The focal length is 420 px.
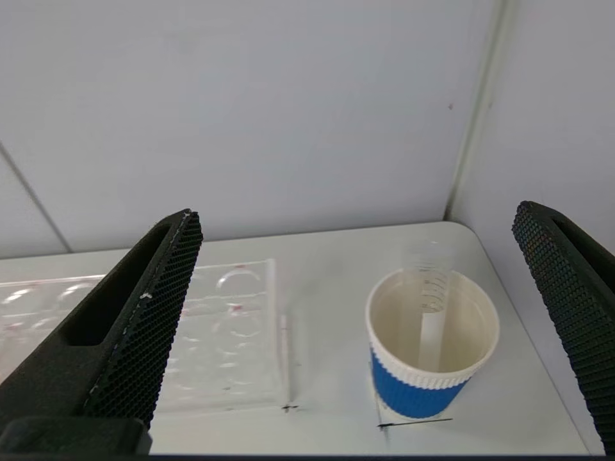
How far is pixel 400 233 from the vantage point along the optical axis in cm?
42.3

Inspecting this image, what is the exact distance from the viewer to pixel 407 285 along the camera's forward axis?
10.56 inches

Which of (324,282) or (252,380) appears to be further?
(324,282)

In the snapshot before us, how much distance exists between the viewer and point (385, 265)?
393mm

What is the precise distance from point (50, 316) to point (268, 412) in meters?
0.17

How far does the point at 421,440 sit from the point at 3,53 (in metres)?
0.40

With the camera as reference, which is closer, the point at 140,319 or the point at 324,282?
the point at 140,319

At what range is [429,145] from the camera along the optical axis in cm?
38.9

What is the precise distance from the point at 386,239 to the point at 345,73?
0.17 meters

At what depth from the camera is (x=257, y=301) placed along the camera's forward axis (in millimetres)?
346

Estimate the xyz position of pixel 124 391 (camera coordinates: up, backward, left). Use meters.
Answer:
(-0.030, -0.078, 0.034)

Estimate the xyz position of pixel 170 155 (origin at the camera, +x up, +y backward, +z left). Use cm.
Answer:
(6.6, -37.0, 11.9)

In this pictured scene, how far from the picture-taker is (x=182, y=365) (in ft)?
1.05

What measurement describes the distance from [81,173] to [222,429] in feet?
0.82

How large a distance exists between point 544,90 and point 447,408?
23.4cm

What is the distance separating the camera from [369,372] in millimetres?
315

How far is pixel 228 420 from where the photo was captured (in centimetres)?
29.5

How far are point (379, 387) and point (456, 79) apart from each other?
0.26 metres

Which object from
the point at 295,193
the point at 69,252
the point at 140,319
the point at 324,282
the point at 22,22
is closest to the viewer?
the point at 140,319

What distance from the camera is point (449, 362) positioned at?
0.25 metres

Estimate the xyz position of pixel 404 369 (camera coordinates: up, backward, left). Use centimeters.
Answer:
(-7.5, -22.2, -5.3)

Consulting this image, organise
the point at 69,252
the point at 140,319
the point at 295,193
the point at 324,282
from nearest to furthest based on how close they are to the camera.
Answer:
the point at 140,319, the point at 324,282, the point at 295,193, the point at 69,252

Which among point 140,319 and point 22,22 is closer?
point 140,319
